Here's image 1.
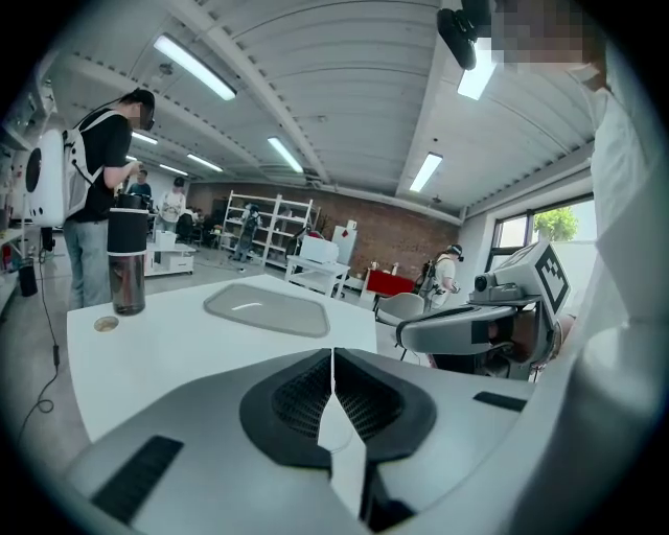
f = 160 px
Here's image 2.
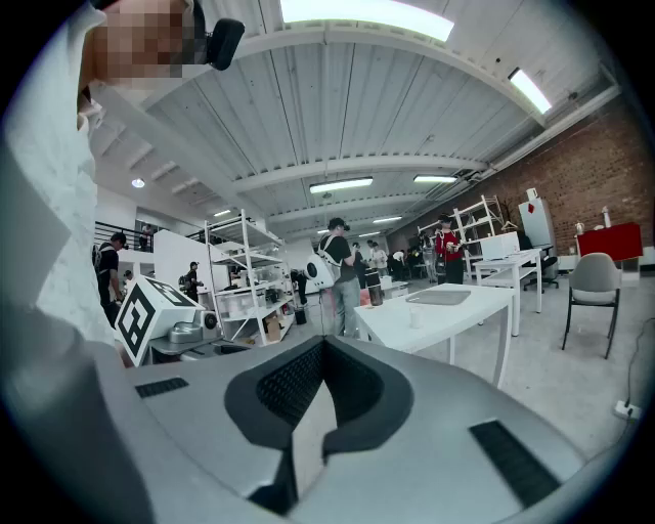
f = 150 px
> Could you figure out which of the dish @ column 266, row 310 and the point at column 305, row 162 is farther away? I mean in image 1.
Given the dish @ column 266, row 310 and the point at column 305, row 162, the farther one from the lens is the point at column 305, row 162.
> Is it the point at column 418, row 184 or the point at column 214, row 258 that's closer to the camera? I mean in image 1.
For the point at column 418, row 184 versus the point at column 214, row 258, closer to the camera is the point at column 418, row 184.
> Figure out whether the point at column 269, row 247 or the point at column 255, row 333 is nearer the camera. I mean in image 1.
Of the point at column 255, row 333 and the point at column 269, row 247, nearest the camera position is the point at column 255, row 333.
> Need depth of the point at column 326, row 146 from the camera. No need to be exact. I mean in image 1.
The camera depth at the point at column 326, row 146 is 2.7 m.
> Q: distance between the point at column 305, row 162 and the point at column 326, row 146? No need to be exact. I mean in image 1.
Measured in 3D, the distance from the point at column 305, row 162 to the point at column 326, row 146 is 0.9 m.
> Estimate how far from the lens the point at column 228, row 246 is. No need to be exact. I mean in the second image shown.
From the lens, the point at column 228, row 246 is about 4.3 m away.
